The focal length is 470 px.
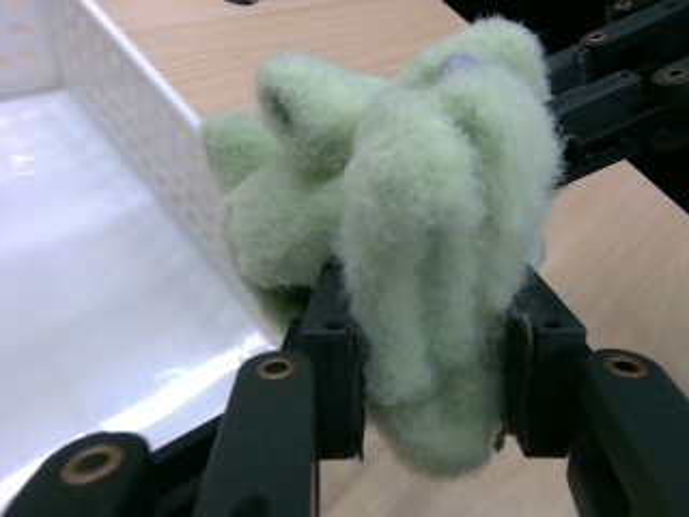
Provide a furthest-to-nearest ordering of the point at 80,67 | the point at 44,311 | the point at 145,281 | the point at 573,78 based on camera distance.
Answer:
the point at 80,67 > the point at 145,281 > the point at 44,311 > the point at 573,78

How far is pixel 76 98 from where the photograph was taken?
1.030ft

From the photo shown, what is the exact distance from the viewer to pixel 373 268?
0.238 ft

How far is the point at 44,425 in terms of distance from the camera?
0.702ft

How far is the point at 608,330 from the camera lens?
1.096ft

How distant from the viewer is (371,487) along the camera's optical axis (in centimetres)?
23.2

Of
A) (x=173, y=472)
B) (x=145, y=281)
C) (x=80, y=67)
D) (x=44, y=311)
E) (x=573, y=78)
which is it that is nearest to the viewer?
(x=173, y=472)

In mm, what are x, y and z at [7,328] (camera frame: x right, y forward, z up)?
(-156, 232, -33)

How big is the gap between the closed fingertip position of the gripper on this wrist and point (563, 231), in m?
0.32

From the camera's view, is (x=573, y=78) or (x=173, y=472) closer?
(x=173, y=472)

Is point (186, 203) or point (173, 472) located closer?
point (173, 472)

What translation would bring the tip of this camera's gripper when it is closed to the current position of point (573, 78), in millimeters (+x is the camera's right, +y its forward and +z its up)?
(54, 33, 66)

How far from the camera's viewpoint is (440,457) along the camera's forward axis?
0.264 ft

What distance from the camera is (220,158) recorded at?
4.02 inches

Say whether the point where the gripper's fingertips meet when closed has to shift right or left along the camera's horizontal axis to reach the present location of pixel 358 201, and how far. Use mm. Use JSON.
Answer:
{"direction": "left", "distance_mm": 18}

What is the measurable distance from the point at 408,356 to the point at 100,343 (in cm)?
20.9

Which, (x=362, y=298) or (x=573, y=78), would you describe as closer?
(x=362, y=298)

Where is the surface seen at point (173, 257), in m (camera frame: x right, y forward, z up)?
(-0.096, 0.274, 0.001)

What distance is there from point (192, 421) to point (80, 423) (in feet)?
0.15

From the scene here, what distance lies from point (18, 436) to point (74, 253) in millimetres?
93

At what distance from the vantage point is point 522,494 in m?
0.25

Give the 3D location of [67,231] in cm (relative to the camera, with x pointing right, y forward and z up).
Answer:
(-14.9, 26.7, 1.5)

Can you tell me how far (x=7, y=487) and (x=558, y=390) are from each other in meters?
0.23

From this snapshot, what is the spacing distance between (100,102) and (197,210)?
9.9cm

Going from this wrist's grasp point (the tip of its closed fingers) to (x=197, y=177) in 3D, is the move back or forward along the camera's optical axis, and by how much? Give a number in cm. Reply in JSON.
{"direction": "forward", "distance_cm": 12.8}

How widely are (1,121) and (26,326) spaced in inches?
5.40

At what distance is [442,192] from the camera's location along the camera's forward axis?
0.07 m
